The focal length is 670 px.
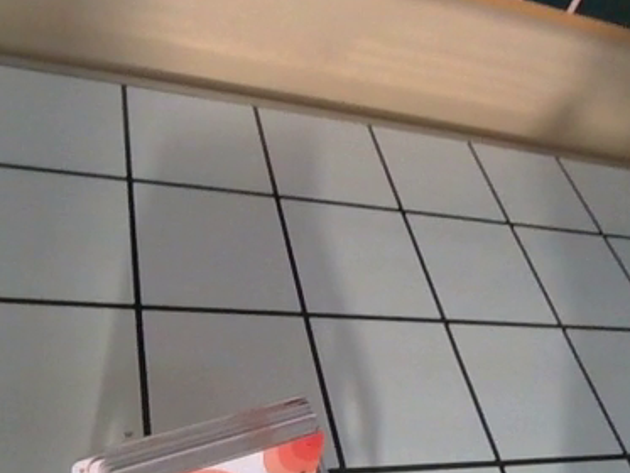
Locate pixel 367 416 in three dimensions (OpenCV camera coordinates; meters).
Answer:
(0.029, 0.100, 0.365)

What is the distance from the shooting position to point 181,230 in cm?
41.0

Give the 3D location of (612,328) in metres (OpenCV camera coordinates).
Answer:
(0.220, 0.069, 0.498)

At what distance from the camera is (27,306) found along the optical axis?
33.6 centimetres

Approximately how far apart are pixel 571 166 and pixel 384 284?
0.296 m

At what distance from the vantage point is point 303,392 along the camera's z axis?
36.1 centimetres

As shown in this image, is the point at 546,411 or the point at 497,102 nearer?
the point at 546,411

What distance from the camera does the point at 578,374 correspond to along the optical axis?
452mm

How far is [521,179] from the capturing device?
0.594 m

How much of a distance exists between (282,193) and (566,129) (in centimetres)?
34.6

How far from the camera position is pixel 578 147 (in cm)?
69.8

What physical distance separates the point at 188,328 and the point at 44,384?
8.2 centimetres

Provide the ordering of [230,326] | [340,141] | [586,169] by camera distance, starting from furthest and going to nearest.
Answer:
1. [586,169]
2. [340,141]
3. [230,326]

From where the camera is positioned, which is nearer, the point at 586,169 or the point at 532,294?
the point at 532,294

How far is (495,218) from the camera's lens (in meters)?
0.540

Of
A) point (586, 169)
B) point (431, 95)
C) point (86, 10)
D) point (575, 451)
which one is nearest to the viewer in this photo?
point (575, 451)

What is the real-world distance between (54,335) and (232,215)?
145 mm

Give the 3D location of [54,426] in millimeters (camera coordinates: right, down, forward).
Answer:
(-121, 88, 297)

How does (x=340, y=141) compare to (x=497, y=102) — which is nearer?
(x=340, y=141)

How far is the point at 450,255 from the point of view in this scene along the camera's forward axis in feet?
1.600

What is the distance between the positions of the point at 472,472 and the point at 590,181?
0.369 metres

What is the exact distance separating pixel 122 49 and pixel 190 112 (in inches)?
2.87

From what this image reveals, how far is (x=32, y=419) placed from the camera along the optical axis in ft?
0.970
